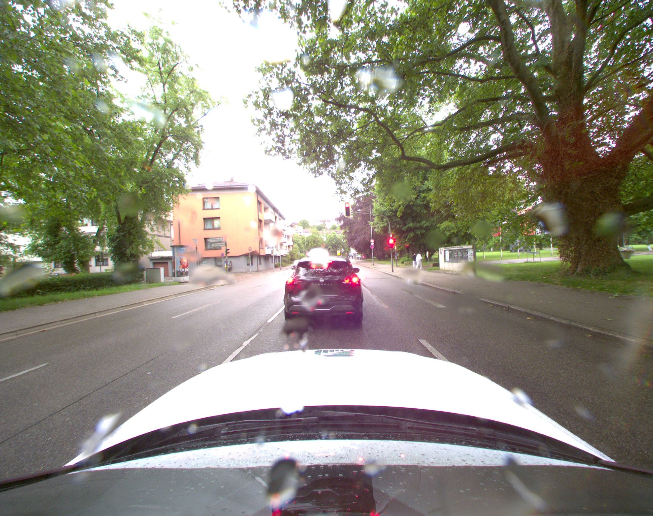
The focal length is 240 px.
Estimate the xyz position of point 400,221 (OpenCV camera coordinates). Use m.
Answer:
(9.42, -4.70, 33.04)

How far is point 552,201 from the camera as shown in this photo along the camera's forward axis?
9.40 metres

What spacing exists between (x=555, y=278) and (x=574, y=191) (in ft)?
10.9

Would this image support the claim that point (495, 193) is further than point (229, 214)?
No

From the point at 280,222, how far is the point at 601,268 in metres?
51.6

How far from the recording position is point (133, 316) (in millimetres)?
7909

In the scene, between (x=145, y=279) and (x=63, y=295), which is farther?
(x=145, y=279)

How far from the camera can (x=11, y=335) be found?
609cm

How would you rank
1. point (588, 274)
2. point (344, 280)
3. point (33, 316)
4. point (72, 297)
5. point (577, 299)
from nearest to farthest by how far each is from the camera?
point (344, 280) → point (577, 299) → point (33, 316) → point (588, 274) → point (72, 297)

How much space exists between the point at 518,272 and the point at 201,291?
1748 centimetres

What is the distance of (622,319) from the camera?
4.91m

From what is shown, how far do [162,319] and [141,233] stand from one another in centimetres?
1333

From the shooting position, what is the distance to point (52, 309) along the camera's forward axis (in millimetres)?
8706

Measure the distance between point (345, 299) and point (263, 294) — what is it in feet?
22.7

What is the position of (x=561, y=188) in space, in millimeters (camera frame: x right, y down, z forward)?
(8292, -2422, 8782)

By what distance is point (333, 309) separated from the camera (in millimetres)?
5126

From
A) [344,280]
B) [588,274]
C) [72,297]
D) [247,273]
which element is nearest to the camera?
[344,280]

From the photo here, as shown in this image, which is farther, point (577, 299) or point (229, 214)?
point (229, 214)

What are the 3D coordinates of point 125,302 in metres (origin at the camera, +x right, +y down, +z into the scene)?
(-8.51, 1.87, 10.13)

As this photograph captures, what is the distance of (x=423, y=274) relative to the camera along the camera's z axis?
59.6 ft

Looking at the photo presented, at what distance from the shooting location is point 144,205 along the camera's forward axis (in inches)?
703

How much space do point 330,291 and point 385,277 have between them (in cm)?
1435

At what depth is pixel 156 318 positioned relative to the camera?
288 inches
